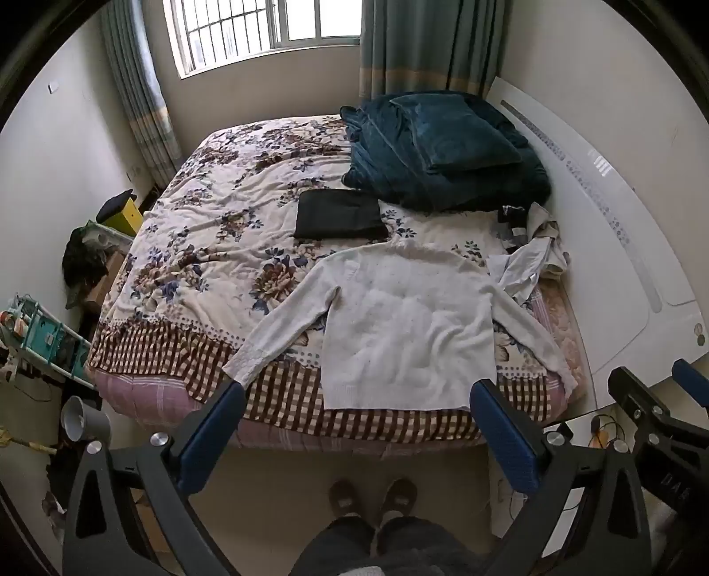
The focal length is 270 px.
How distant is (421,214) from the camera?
3.313 feet

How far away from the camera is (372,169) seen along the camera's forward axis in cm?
105.1

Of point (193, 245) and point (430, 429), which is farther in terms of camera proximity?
point (193, 245)

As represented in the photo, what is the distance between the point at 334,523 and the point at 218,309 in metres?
0.781

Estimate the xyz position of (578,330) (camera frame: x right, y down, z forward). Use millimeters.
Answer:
(818, 115, 748)

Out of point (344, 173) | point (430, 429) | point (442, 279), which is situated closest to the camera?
point (430, 429)

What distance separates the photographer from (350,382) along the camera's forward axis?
64.3cm

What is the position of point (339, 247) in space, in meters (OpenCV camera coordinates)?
(-0.060, -0.177, 0.907)

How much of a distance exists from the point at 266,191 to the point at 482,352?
1.049 metres

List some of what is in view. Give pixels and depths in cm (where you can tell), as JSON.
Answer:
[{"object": "white sweater", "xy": [408, 328], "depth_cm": 73.3}, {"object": "barred window", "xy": [265, 26]}, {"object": "folded black garment", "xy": [338, 215], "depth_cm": 95.6}, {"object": "floral bedspread", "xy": [212, 239], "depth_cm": 92.8}, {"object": "bed", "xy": [186, 247], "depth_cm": 90.9}]

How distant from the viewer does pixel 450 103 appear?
106.2 centimetres

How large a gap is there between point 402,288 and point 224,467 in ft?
3.412

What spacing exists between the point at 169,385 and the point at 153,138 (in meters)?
2.190

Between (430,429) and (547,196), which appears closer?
(430,429)

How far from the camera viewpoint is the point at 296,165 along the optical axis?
3.866 ft

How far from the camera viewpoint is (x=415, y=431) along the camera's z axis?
61.0 centimetres

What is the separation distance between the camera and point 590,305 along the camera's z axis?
0.707 metres

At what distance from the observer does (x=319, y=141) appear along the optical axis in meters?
1.291
